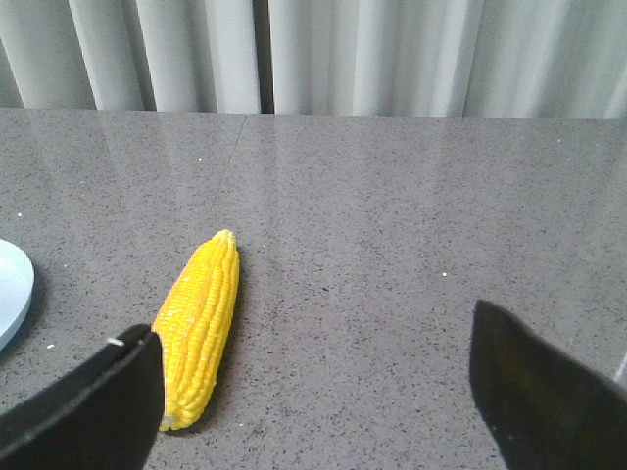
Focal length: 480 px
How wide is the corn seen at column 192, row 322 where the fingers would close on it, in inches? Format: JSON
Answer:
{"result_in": 1.9}
